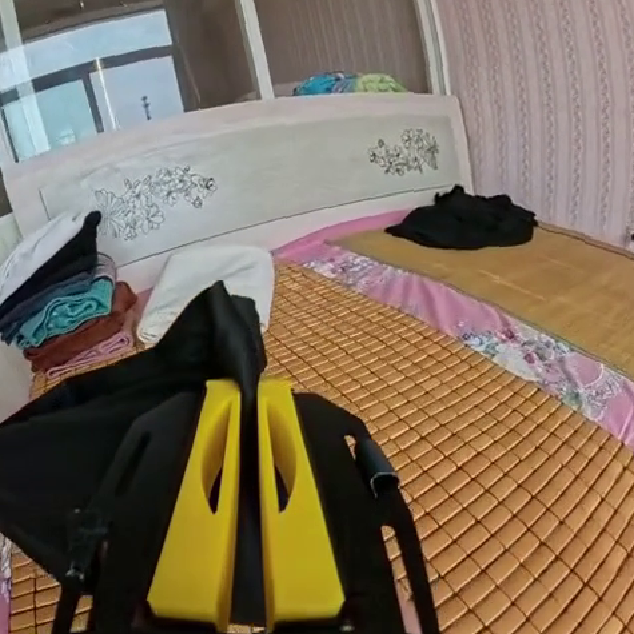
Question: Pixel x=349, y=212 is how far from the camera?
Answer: It's about 58.8 inches away.

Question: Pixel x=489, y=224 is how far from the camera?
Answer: It's about 52.8 inches away.

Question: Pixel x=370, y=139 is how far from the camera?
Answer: It's about 58.1 inches away.

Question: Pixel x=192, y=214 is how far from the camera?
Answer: It's about 47.3 inches away.

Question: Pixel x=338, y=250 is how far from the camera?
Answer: It's about 51.8 inches away.

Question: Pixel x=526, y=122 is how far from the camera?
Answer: It's about 56.6 inches away.

